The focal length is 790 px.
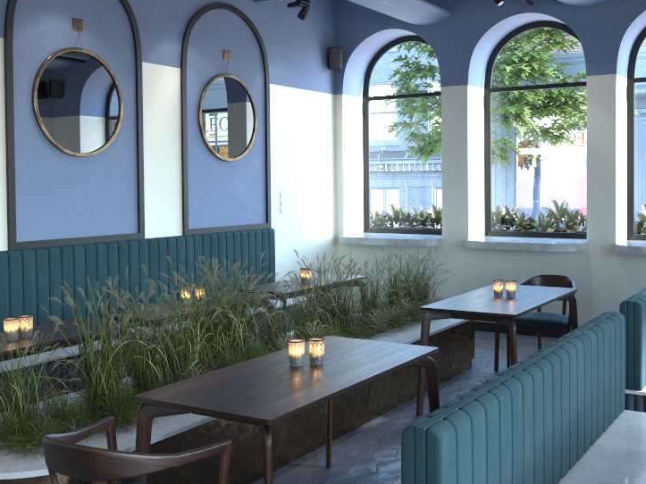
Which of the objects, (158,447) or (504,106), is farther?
(504,106)

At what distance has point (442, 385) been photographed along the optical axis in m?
6.33

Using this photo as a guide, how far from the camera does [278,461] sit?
15.0 ft

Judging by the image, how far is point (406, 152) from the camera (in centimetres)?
949

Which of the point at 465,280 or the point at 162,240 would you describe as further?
the point at 465,280

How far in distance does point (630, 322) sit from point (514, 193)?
4578 mm

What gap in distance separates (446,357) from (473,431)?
4.12 meters

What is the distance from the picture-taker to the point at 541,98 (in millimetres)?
8527

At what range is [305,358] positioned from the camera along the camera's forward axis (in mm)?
3952

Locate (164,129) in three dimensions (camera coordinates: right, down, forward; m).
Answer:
(-1.41, -1.00, 7.15)

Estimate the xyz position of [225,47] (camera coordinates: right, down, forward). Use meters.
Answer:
(-0.95, -1.91, 7.77)

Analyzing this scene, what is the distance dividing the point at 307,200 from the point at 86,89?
3224mm

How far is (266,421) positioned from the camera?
2951 millimetres

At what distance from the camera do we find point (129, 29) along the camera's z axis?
676 cm

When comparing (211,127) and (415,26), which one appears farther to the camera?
(415,26)

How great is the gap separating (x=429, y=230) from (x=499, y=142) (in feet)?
4.45

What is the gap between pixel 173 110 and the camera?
7.23 metres

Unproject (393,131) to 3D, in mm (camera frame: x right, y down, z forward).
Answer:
(861, -1346, 9579)

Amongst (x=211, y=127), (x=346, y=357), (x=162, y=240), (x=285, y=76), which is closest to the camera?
(x=346, y=357)

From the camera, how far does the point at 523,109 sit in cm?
865

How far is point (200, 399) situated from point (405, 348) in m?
1.27

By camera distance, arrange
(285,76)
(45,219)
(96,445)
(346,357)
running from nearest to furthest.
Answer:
(96,445) → (346,357) → (45,219) → (285,76)

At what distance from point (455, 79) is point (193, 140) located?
2990mm
